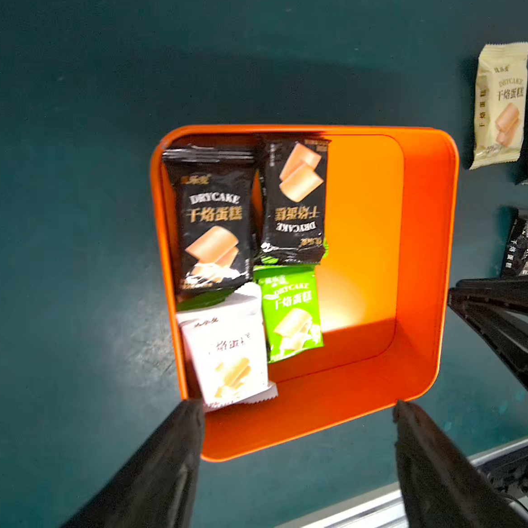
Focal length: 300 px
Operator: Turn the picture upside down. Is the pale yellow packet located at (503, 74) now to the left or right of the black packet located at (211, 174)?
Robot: Left.
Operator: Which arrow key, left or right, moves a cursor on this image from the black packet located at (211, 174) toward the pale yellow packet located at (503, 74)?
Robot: Right.
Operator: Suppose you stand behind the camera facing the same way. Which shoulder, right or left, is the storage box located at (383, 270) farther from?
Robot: Left.
